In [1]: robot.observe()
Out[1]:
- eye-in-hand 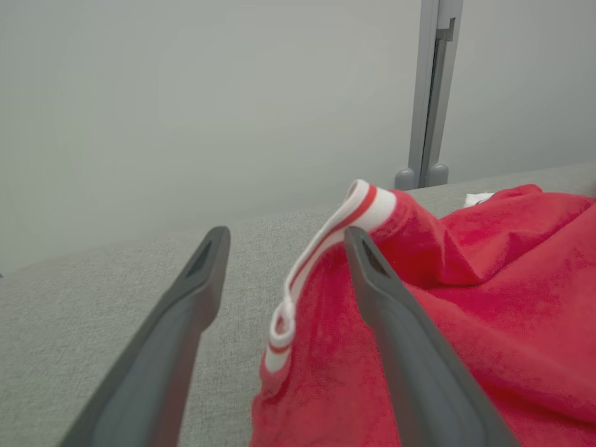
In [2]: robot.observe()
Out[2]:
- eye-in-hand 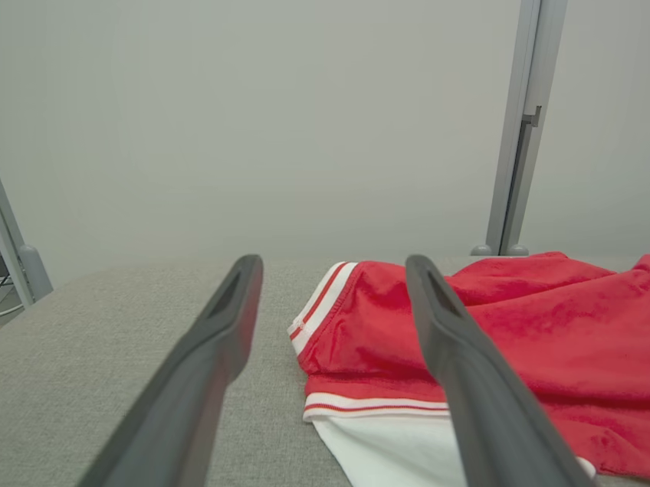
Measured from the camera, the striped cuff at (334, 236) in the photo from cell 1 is 11.4cm away.
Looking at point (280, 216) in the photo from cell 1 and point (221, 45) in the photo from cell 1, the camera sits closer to point (280, 216) in the photo from cell 1.
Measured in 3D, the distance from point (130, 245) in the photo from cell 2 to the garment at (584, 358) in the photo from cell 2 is 79.4cm.
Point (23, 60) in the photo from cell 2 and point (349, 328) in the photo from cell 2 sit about 75.9cm from each other.
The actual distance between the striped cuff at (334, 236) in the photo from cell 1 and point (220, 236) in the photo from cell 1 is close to 4.2cm.
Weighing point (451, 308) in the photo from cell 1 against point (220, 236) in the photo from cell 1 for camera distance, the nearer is point (220, 236) in the photo from cell 1.
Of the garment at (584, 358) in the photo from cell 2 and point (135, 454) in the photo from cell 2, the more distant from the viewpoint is the garment at (584, 358) in the photo from cell 2.
